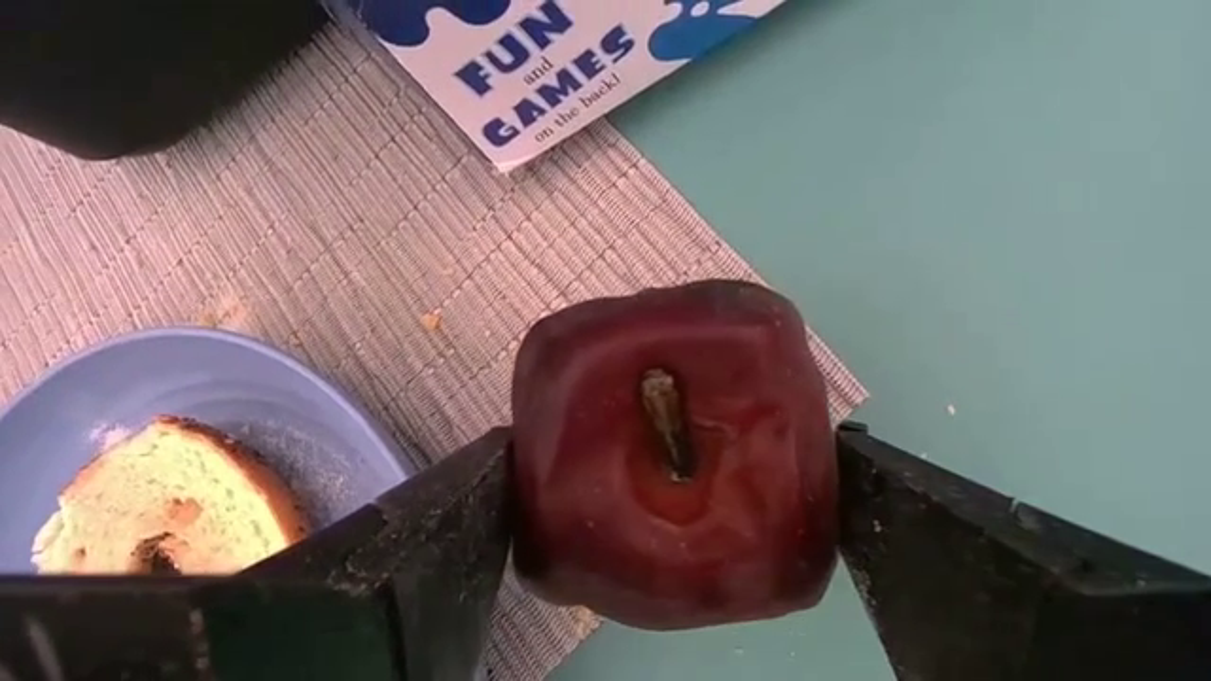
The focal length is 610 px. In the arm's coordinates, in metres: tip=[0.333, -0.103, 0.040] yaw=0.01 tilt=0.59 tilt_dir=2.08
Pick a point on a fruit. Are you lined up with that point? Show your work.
Fruit: pixel (674, 456)
Going straight down, the gripper lands at: (666, 447)
Gap right in the image ≈ 0.006 m
Gap up in the image ≈ -0.001 m
Image right, in the arm's axes = (cos(yaw), sin(yaw)) = (cos(0.01), sin(0.01)) = (1.000, 0.010)
Image up, in the arm's axes = (-sin(yaw), cos(yaw)) = (-0.010, 1.000)
Move = gap right · image right + gap up · image up = 0.006 · (1.000, 0.010) + (-0.001) · (-0.010, 1.000) = (0.006, -0.001) m
Target = tip + move = (0.333, -0.103) + (0.006, -0.001) = (0.339, -0.104) m
Distance to move = √(0.006² + (-0.001)²) = 0.006 m
Lined up (within 0.02 m)? 0.006 < 0.02, so yes
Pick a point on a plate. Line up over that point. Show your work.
Plate: pixel (203, 375)
Going straight down, the gripper lands at: (666, 447)
Gap right in the image ≈ -0.146 m
Gap up in the image ≈ 0.019 m
Image right, in the arm's axes = (cos(yaw), sin(yaw)) = (cos(0.01), sin(0.01)) = (1.000, 0.010)
Image up, in the arm's axes = (-sin(yaw), cos(yaw)) = (-0.010, 1.000)
Move = gap right · image right + gap up · image up = -0.146 · (1.000, 0.010) + 0.019 · (-0.010, 1.000) = (-0.146, 0.018) m
Target = tip + move = (0.333, -0.103) + (-0.146, 0.018) = (0.187, -0.085) m
Distance to move = √((-0.146)² + 0.018²) = 0.147 m
Lined up already (within 0.02 m)? 0.147 ≥ 0.02, so no
